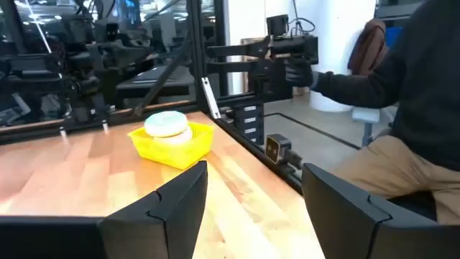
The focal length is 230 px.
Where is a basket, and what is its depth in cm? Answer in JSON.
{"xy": [177, 155], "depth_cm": 43.5}
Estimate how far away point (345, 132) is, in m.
2.532
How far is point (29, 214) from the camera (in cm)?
35.1
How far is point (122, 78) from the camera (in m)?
0.998
